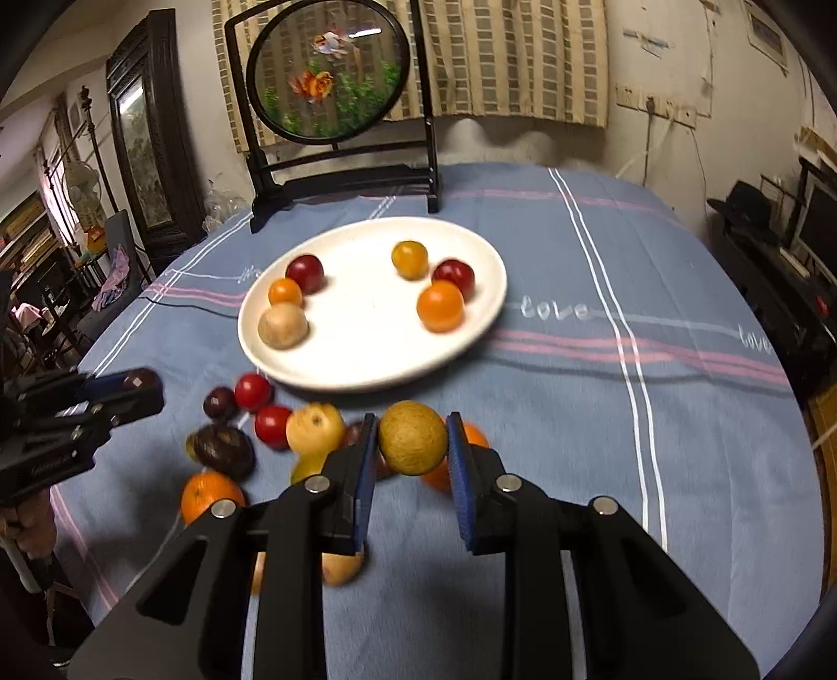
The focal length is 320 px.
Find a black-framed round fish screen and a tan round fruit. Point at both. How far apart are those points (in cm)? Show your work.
Black-framed round fish screen: pixel (335, 79), depth: about 39.2 cm
Tan round fruit: pixel (414, 437), depth: about 10.7 cm
Difference across the image: about 49.0 cm
Depth difference = 39.2 - 10.7 = 28.5 cm
Total distance = sqrt(difference across the image^2 + depth difference^2) = sqrt(49.0^2 + 28.5^2) = 56.7 cm
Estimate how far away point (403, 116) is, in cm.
83.0
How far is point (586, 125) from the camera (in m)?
0.796
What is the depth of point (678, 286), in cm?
26.6
